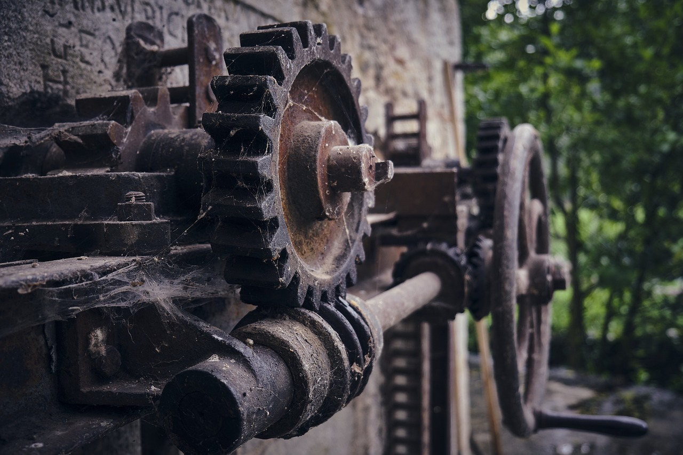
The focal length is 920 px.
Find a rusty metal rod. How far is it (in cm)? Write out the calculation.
Pixel: (404, 298)
Edge pixels: (375, 315), (439, 279)
Apparent span = sqrt((439 - 375)^2 + (315 - 279)^2) = 73 px
Physical span: about 12.2 cm
Depth = focal length * physical span / apparent span = 920 * 12.2 / 73 = 153.8 cm
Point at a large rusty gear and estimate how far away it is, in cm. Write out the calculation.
Pixel: (290, 167)
Edge pixels: (285, 23), (292, 304)
Apparent span = sqrt((292 - 285)^2 + (304 - 23)^2) = 281 px
Physical span: about 38.3 cm
Depth = focal length * physical span / apparent span = 920 * 38.3 / 281 = 125.4 cm
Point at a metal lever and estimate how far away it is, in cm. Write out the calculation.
Pixel: (593, 424)
Edge pixels: (537, 418), (646, 428)
Apparent span = sqrt((646 - 537)^2 + (428 - 418)^2) = 109 px
Physical span: about 20.8 cm
Depth = focal length * physical span / apparent span = 920 * 20.8 / 109 = 175.6 cm
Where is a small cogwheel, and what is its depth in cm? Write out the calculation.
Pixel: (488, 167)
Edge pixels: (482, 229), (494, 119)
Apparent span = sqrt((494 - 482)^2 + (229 - 119)^2) = 111 px
Physical span: about 22.7 cm
Depth = focal length * physical span / apparent span = 920 * 22.7 / 111 = 188.1 cm
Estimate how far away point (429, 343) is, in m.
2.39
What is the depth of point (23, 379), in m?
1.16
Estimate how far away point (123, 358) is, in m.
1.22
